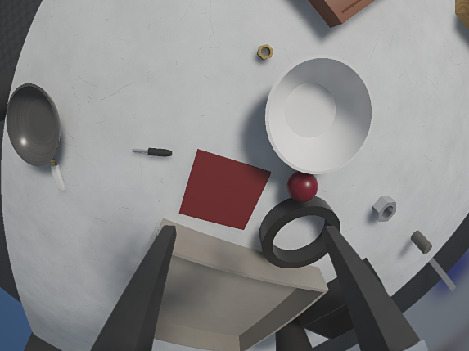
**Question:** Tell me the along-axis distance from the gripper's tips to the bowl located at [33, 124]. (Unit: metres) Number only.
**Answer:** 0.102

**Question:** Test item: indicate whether the plug located at [57, 175] is located left or right of the gripper.
**Answer:** left

**Question:** Give the horizontal offset in the image from the fingertips to the roll of tape located at [286, 215]. (Unit: metres)
**Answer:** 0.049 right

